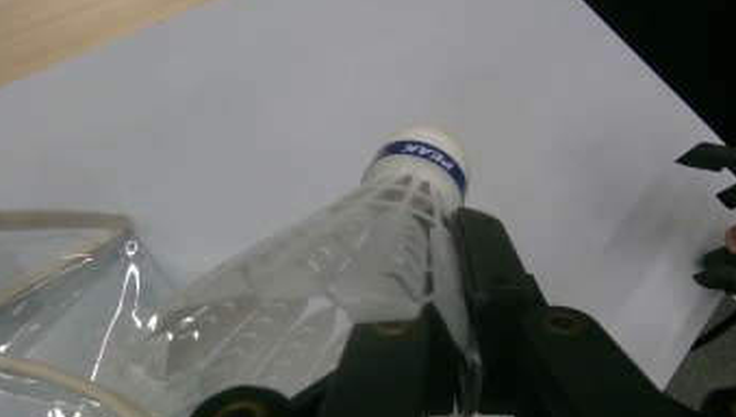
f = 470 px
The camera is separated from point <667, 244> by 42.7 cm.
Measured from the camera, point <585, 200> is 42.4 cm away.
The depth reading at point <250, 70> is 39.7 cm.
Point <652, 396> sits 5.5 cm from the camera.
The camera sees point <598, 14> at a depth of 52.6 cm.
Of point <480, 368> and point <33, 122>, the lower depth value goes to point <480, 368>.
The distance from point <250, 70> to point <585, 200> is 31.7 cm.
